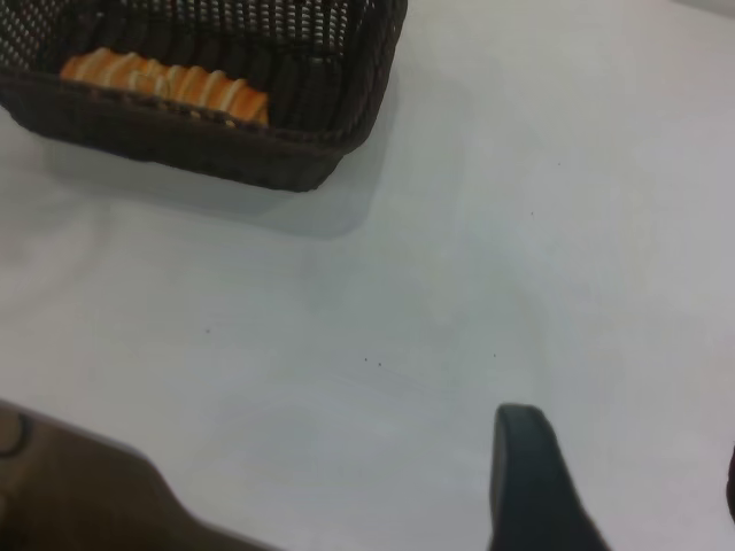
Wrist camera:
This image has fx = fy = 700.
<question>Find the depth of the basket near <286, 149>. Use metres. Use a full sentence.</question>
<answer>The estimated depth of the basket near <286, 149> from the camera is 0.433 metres.</answer>
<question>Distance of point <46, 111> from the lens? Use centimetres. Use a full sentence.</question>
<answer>Measured from the camera, point <46, 111> is 46.6 centimetres away.</answer>
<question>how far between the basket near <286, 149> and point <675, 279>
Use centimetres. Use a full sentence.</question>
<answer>The straight-line distance between the basket near <286, 149> and point <675, 279> is 29.7 centimetres.</answer>
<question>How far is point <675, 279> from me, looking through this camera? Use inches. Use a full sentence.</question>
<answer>The range from the camera to point <675, 279> is 20.2 inches.</answer>
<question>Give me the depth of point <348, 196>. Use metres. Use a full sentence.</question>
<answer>Seen from the camera, point <348, 196> lies at a depth of 0.529 metres.</answer>
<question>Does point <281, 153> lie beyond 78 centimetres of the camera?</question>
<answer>No.</answer>
